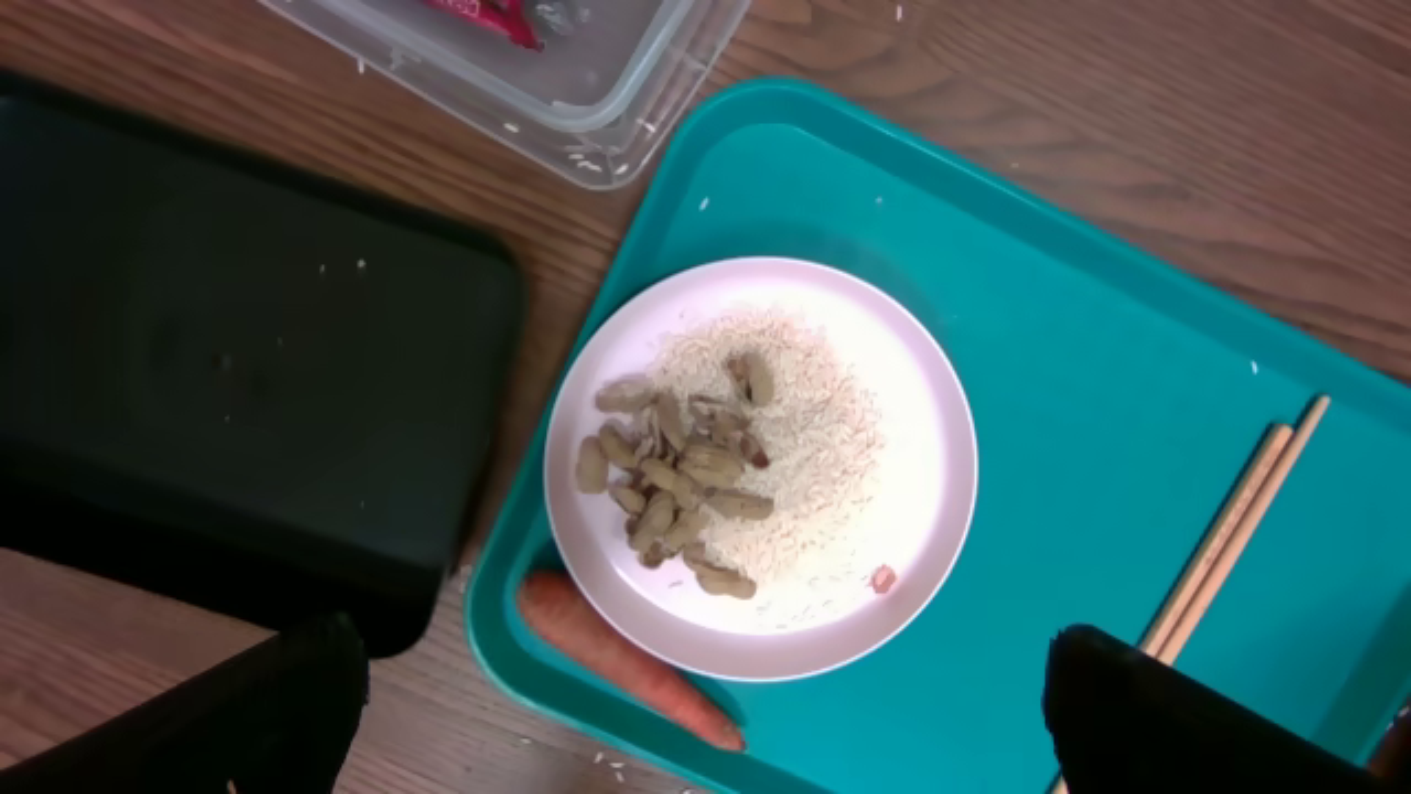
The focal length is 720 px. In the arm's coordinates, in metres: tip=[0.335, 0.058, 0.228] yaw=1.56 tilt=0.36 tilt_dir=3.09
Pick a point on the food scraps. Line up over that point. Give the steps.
Food scraps: pixel (673, 486)
Spot straight below the gripper: (696, 428)
Error right in the picture ~ -0.010 m
Error up in the picture ~ -0.024 m
Picture right, in the arm's axes = (cos(yaw), sin(yaw)) = (cos(1.56), sin(1.56)) = (0.011, 1.000)
Picture up, in the arm's axes = (-sin(yaw), cos(yaw)) = (-1.000, 0.011)
Move = error right * picture right + error up * picture up = -0.010 * (0.011, 1.000) + (-0.024) * (-1.000, 0.011) = (0.024, -0.010) m
Target = tip + move = (0.335, 0.058) + (0.024, -0.010) = (0.359, 0.048) m
Distance to move = sqrt(0.024**2 + (-0.010)**2) = 0.026 m
Lined up before the move (within 0.02 m)? 0.026 >= 0.02, so no
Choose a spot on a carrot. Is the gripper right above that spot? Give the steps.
Carrot: pixel (629, 664)
Spot straight below the gripper: (696, 428)
Error right in the picture ~ -0.029 m
Error up in the picture ~ -0.105 m
Picture right, in the arm's axes = (cos(yaw), sin(yaw)) = (cos(1.56), sin(1.56)) = (0.011, 1.000)
Picture up, in the arm's axes = (-sin(yaw), cos(yaw)) = (-1.000, 0.011)
Move = error right * picture right + error up * picture up = -0.029 * (0.011, 1.000) + (-0.105) * (-1.000, 0.011) = (0.105, -0.030) m
Target = tip + move = (0.335, 0.058) + (0.105, -0.030) = (0.440, 0.028) m
Distance to move = sqrt(0.105**2 + (-0.030)**2) = 0.109 m
Lined up (within 0.02 m)? 0.109 >= 0.02, so no
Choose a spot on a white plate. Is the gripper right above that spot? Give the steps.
White plate: pixel (927, 519)
Spot straight below the gripper: (696, 428)
Error right in the picture ~ 0.103 m
Error up in the picture ~ -0.041 m
Picture right, in the arm's axes = (cos(yaw), sin(yaw)) = (cos(1.56), sin(1.56)) = (0.011, 1.000)
Picture up, in the arm's axes = (-sin(yaw), cos(yaw)) = (-1.000, 0.011)
Move = error right * picture right + error up * picture up = 0.103 * (0.011, 1.000) + (-0.041) * (-1.000, 0.011) = (0.042, 0.103) m
Target = tip + move = (0.335, 0.058) + (0.042, 0.103) = (0.377, 0.161) m
Distance to move = sqrt(0.042**2 + 0.103**2) = 0.111 m
Lined up (within 0.02 m)? 0.111 >= 0.02, so no
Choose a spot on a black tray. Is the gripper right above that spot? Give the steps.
Black tray: pixel (223, 376)
Spot straight below the gripper: (696, 428)
Error right in the picture ~ -0.214 m
Error up in the picture ~ 0.019 m
Picture right, in the arm's axes = (cos(yaw), sin(yaw)) = (cos(1.56), sin(1.56)) = (0.011, 1.000)
Picture up, in the arm's axes = (-sin(yaw), cos(yaw)) = (-1.000, 0.011)
Move = error right * picture right + error up * picture up = -0.214 * (0.011, 1.000) + 0.019 * (-1.000, 0.011) = (-0.021, -0.214) m
Target = tip + move = (0.335, 0.058) + (-0.021, -0.214) = (0.314, -0.156) m
Distance to move = sqrt((-0.021)**2 + (-0.214)**2) = 0.215 m
Lined up (within 0.02 m)? 0.215 >= 0.02, so no
